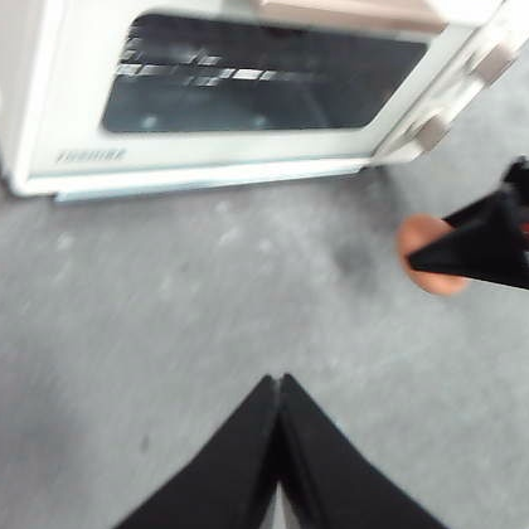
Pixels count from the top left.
The toaster oven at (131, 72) is located 22.9 centimetres from the end effector's fingertips.
